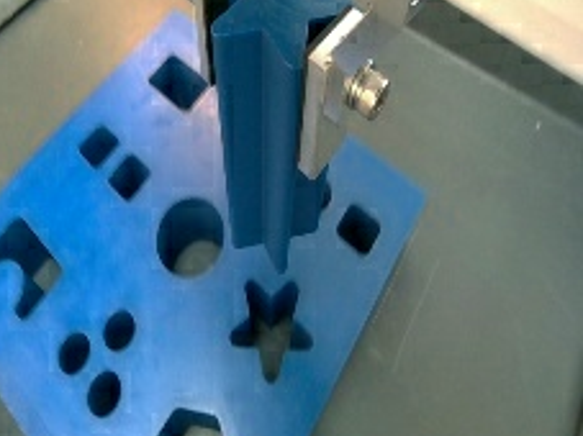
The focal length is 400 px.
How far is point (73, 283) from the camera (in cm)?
24.3
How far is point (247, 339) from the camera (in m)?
0.248
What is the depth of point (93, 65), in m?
0.388
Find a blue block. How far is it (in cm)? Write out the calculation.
Pixel: (62, 291)
Edges: (14, 180), (324, 404)
Size in pixels = sqrt((324 - 14)^2 + (404 - 180)^2) = 382 px
Physical size ≈ 23.0 cm
Depth = focal length * physical size / size in pixels = 400 * 23.0 / 382 = 24.1 cm
